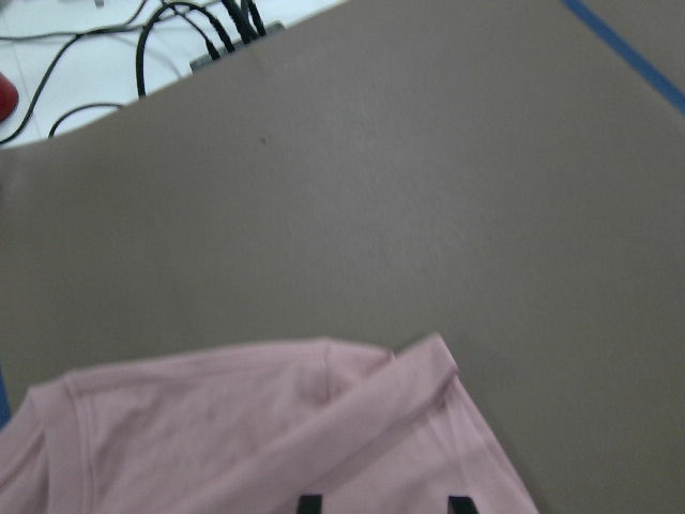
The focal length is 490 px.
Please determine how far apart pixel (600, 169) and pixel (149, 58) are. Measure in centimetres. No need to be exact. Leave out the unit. 42
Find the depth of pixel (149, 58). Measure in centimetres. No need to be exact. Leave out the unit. 48
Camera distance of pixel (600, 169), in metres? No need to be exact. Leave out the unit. 0.27
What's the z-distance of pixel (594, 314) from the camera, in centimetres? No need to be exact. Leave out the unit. 24
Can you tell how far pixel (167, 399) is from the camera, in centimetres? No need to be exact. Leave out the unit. 24
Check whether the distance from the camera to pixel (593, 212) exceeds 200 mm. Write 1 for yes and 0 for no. 1
